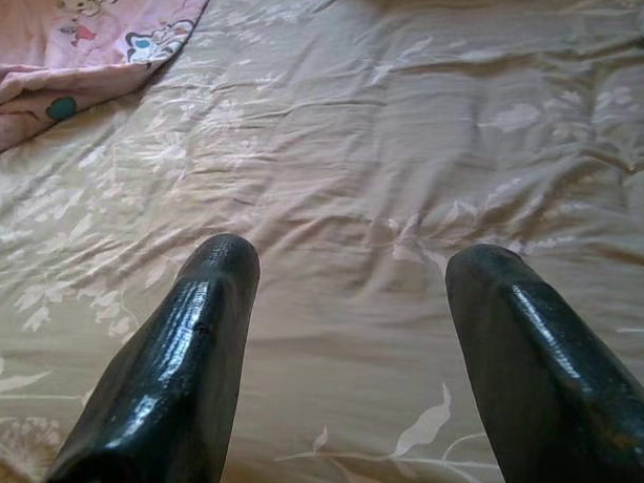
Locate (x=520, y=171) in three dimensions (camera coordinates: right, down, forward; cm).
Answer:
(23.8, -8.4, 50.0)

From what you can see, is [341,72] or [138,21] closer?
[341,72]

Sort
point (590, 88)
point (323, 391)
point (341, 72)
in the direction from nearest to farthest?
point (323, 391) → point (590, 88) → point (341, 72)

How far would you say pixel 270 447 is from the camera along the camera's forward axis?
14.13 inches

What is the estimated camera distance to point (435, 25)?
28.81 inches

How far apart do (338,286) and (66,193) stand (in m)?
0.449

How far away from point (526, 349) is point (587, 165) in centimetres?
51.5

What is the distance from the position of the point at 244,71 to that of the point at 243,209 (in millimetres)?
341

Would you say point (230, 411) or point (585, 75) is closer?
point (230, 411)

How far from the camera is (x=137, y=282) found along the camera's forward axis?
494mm

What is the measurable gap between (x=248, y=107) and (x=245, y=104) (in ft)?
0.042

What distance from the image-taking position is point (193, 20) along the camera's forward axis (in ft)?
2.889

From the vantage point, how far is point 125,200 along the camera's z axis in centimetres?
58.9

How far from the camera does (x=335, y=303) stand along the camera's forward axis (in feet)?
1.421

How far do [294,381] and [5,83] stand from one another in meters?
0.719

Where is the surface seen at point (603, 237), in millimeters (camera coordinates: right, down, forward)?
(289, -4, 426)

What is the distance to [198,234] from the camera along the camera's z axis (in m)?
0.525

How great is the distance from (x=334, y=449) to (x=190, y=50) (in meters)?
0.778

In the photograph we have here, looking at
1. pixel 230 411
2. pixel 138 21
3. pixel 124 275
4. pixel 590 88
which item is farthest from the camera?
pixel 138 21

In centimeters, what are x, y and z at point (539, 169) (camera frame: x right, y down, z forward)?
(25.9, -8.6, 49.5)

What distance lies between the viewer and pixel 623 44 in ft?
1.974

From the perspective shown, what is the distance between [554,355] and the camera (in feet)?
0.202

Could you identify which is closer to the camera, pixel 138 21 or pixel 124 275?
pixel 124 275
